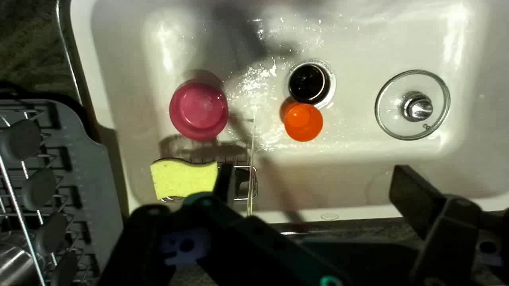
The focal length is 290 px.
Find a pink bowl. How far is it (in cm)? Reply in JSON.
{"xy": [199, 105], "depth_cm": 61.1}
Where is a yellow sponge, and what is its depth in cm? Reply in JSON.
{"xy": [183, 179], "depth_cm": 51.2}
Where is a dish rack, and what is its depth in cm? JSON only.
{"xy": [69, 154], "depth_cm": 40.8}
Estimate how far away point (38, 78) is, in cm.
39.8
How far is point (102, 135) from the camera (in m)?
0.45
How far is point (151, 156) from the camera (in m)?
0.56
